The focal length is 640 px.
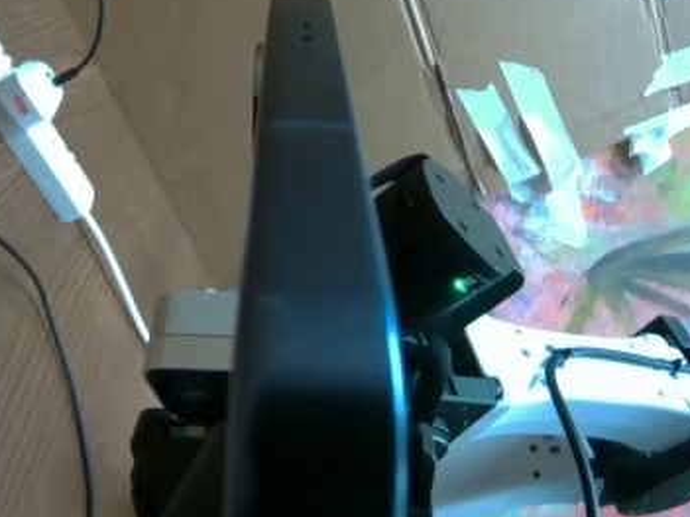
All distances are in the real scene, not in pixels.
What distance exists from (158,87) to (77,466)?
57.9 centimetres

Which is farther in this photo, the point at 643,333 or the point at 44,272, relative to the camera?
the point at 44,272

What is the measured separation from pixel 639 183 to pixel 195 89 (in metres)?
0.692

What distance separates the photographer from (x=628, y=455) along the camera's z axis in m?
0.447

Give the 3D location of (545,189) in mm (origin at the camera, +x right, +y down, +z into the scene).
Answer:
(304, -107, 1027)

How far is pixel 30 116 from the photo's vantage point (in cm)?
52.3

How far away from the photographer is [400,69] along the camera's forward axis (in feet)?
3.006

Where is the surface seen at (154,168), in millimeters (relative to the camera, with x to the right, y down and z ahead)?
(-290, -137, 936)

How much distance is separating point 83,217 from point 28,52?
8.43 inches

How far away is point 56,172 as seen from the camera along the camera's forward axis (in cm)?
56.7

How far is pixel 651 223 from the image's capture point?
1074 mm

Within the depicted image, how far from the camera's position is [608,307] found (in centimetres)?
113.4

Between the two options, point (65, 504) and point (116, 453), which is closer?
point (65, 504)

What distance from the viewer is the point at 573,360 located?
38.6 centimetres

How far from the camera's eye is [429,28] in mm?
895

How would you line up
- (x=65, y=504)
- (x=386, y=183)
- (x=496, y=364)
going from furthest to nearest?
1. (x=65, y=504)
2. (x=496, y=364)
3. (x=386, y=183)

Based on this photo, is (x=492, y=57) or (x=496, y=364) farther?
(x=492, y=57)

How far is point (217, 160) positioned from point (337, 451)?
3.019 ft

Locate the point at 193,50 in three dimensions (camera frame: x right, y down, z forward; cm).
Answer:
(-21.4, -29.4, 86.9)

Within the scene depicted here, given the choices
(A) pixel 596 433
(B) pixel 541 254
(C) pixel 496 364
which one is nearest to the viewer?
(C) pixel 496 364

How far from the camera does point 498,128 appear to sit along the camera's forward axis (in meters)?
0.973

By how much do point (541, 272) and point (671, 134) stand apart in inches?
10.94

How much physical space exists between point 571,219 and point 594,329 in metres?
0.216
